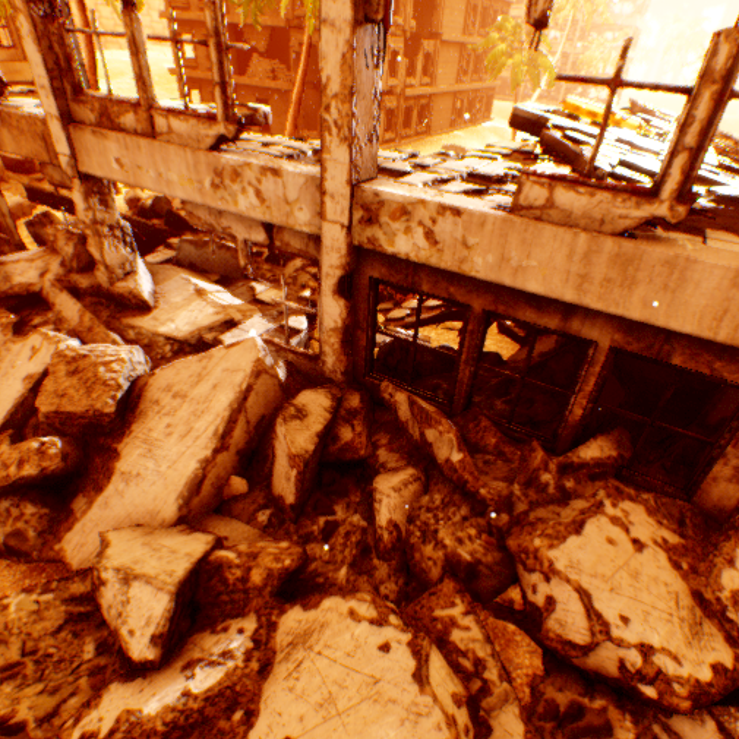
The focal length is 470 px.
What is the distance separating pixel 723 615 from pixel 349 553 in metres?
3.62

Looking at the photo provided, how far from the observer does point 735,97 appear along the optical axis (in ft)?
11.6

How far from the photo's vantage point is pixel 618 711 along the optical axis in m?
3.71

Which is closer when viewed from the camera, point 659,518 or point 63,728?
point 63,728

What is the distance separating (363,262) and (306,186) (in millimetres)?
1086

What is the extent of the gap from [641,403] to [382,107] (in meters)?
29.7

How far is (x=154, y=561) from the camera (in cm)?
457

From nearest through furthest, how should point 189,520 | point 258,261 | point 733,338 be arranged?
1. point 733,338
2. point 189,520
3. point 258,261

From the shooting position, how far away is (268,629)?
3.92 meters

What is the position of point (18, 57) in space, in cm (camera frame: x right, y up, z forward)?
(-1500, 1329, 2106)

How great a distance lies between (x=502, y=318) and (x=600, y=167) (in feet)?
10.5

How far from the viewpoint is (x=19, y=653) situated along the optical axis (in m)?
4.53

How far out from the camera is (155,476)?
225 inches

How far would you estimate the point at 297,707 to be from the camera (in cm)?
323

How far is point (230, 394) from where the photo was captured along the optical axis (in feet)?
19.5

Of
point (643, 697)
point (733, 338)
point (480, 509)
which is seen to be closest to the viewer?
point (643, 697)

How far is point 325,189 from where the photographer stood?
17.8ft

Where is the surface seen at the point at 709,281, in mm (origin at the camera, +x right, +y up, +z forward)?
(2904, 744, 3981)

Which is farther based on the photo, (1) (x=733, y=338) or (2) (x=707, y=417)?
(2) (x=707, y=417)

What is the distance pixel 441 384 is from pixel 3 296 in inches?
329

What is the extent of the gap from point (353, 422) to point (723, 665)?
4452 millimetres

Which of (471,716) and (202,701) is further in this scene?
(202,701)

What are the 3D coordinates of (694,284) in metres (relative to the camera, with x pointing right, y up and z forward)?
(2.83, 0.73, 4.05)
